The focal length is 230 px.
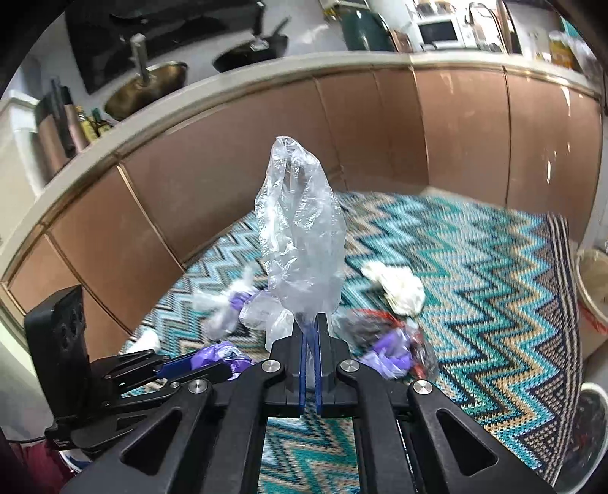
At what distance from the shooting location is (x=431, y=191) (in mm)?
1136

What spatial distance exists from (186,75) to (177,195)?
49.0 cm

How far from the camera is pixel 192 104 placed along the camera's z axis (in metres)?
0.398

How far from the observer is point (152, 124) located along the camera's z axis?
0.362 meters

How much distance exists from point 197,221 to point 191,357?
43.8 cm

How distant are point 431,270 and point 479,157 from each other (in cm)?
93.9

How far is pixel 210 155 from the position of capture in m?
0.485

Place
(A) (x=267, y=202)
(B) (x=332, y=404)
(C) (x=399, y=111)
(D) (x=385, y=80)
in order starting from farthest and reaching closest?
(C) (x=399, y=111)
(D) (x=385, y=80)
(A) (x=267, y=202)
(B) (x=332, y=404)

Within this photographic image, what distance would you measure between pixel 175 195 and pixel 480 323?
0.602m

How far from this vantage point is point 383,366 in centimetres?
15.8

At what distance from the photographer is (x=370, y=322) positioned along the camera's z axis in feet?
0.735

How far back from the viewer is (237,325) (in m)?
0.268

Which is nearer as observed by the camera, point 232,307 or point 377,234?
point 232,307

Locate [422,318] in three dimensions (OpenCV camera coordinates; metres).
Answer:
(0.112, 0.059, 0.209)

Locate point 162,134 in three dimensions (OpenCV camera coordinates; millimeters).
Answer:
(-328, -278, 392)

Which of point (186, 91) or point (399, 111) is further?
point (399, 111)

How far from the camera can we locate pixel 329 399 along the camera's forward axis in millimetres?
65

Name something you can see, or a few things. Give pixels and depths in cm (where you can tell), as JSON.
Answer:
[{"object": "white crumpled wad", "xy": [395, 287], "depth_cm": 22.6}, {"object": "clear plastic bag", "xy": [300, 236]}, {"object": "brown cabinets", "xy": [236, 182], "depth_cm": 55.3}]
